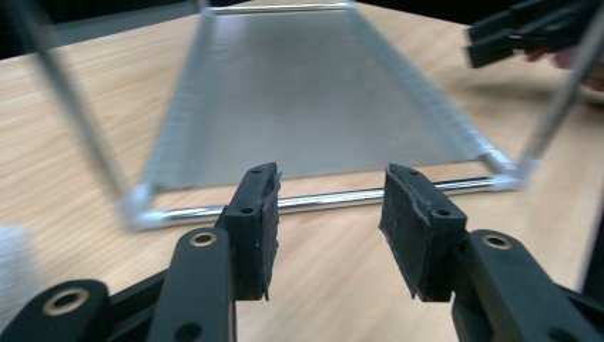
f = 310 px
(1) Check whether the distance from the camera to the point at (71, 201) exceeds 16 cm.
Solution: Yes.
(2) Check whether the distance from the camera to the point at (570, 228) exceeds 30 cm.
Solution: No.
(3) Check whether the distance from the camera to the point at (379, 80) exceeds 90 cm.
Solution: No.
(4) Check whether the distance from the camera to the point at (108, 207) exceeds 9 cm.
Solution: Yes.
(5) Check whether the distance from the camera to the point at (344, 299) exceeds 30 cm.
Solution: No.
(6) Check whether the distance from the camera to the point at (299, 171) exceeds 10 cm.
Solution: Yes.
